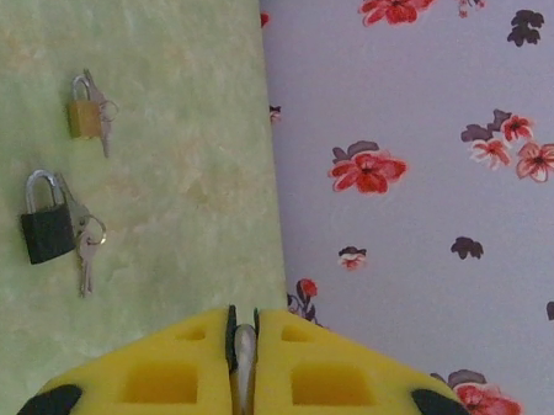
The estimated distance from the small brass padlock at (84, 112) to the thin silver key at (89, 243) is 8.6 centimeters.
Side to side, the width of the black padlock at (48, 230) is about 2.8 centimeters.
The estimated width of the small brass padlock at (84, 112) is 2.2 centimeters.
